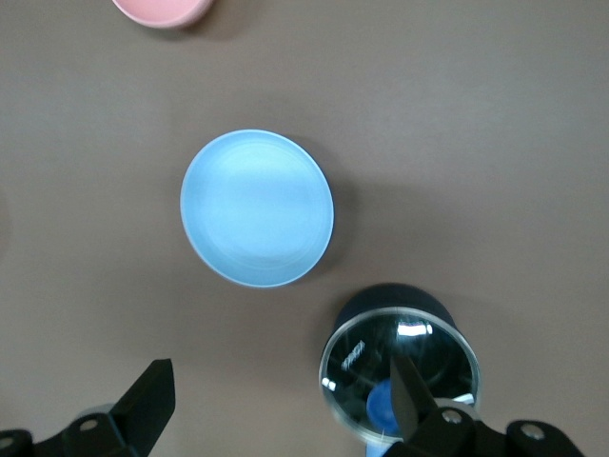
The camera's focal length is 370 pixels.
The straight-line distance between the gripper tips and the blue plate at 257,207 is 33.2 cm.
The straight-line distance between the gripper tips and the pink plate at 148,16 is 44.7 cm.
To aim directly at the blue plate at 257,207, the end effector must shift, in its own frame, up.
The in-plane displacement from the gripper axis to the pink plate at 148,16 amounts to 17.3 cm to the left and 27.9 cm up.
